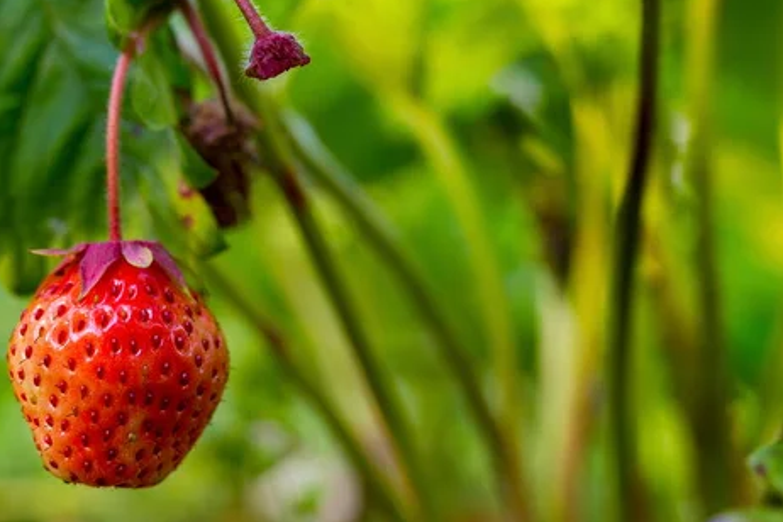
[request] Check whether the green leaf seen at 34,114 lies at a greater depth than the curved plant stem seen at 475,241. (Y/N)
[reply] N
[request] Estimate depth: the strawberry stem seen at 114,141. Tell me briefly.
[reply] Approximately 0.23 m.
[request] Depth check: is the strawberry calyx seen at 112,255 in front of the hairy stem seen at 443,344 from the camera's point of view? (Y/N)
[reply] Y
[request] camera to the strawberry seen at 117,365 distance pls
Answer in a sentence.
[reply] The strawberry seen at 117,365 sits about 0.23 m away.
[request] Which is the closer of the two, point 163,409 or point 585,21? Tell me briefly.
[reply] Point 163,409.
[request] What is the direct line distance between the strawberry seen at 117,365 and the hairy stem seen at 443,344? Tell me briefly.
[reply] Roughly 0.10 m.
[request] Point 227,122 is it farther from camera than point 736,482? (Y/N)
[reply] N
[request] How far do you reckon the strawberry stem seen at 114,141 is from the green leaf seen at 34,114? Tell me briefly.
[reply] Looks like 0.03 m.
